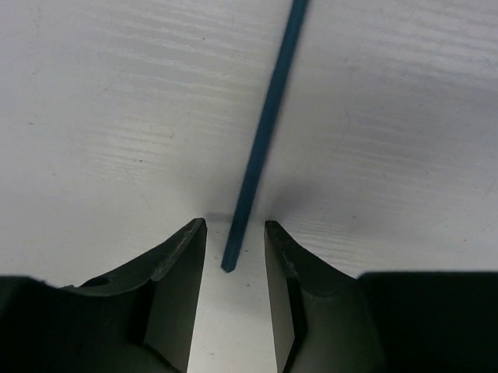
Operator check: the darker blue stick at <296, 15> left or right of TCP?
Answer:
Right.
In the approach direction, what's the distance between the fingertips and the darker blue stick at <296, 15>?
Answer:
35 mm.
